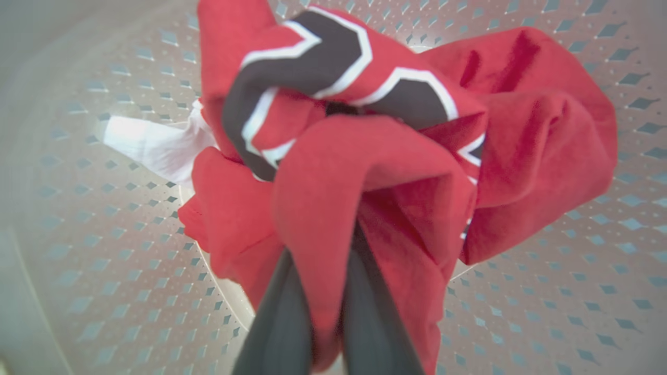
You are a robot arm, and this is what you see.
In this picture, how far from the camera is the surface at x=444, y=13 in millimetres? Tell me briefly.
Estimated at 152 mm.
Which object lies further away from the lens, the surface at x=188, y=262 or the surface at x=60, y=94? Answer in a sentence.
I think the surface at x=188, y=262.
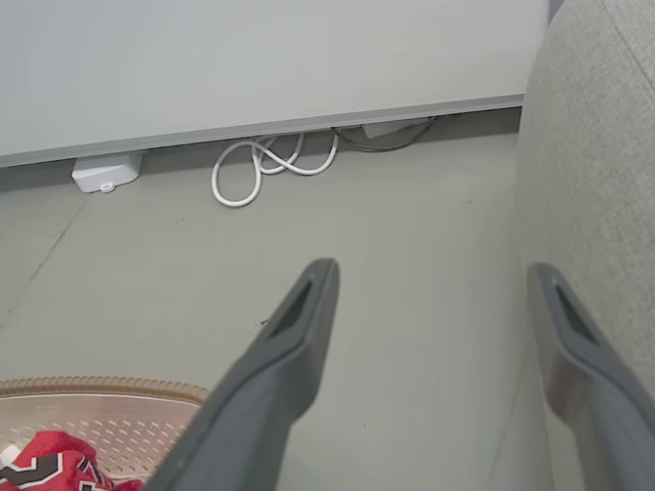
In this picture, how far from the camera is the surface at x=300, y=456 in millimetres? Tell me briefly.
Estimated at 458 mm.
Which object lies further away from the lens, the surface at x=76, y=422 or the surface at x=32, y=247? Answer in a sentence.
I think the surface at x=32, y=247.
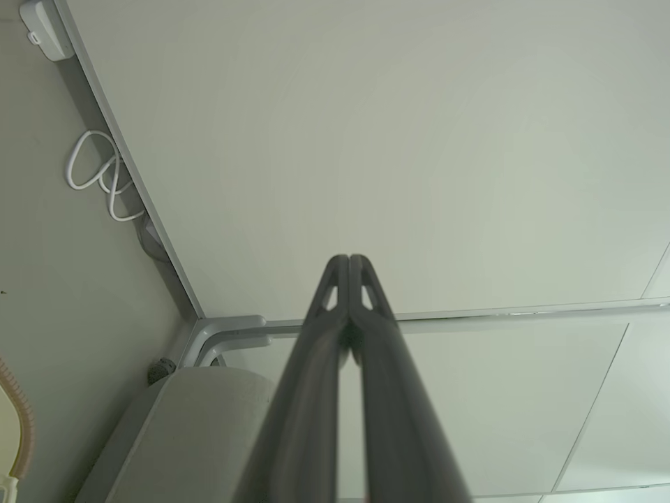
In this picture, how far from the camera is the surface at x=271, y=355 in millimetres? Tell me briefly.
Estimated at 971 mm.
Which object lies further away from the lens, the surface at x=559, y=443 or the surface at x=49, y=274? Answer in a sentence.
I think the surface at x=559, y=443.
